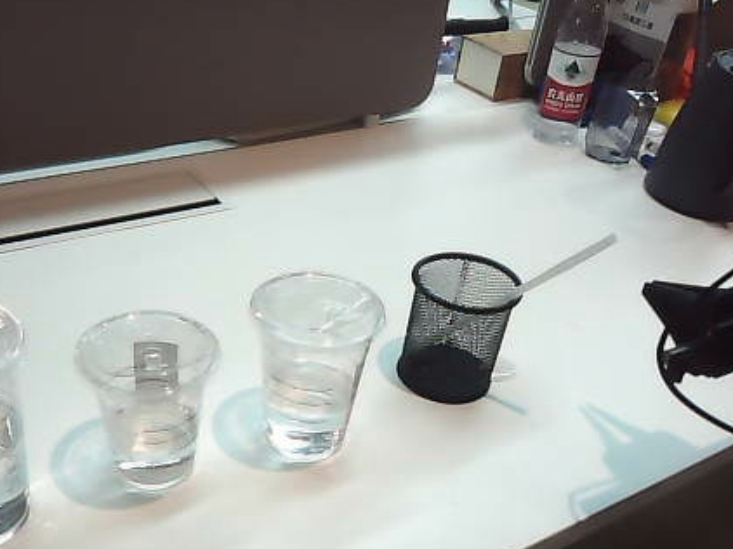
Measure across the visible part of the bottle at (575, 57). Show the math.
Real size ≈ 6.1 cm
Edges: (553, 51), (597, 63)
Size in the image = √((597 - 553)² + (63 - 51)²) = 46 px
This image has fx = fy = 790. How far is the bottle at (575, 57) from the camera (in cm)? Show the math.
Depth = focal length · real size / size in the image = 790 · 6.1 / 46 = 104.8 cm
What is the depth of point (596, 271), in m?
0.881
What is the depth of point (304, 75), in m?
1.056
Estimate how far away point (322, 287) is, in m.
0.580
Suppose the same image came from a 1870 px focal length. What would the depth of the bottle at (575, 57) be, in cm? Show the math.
Depth = focal length · real size / size in the image = 1870 · 6.1 / 46 = 248.0 cm
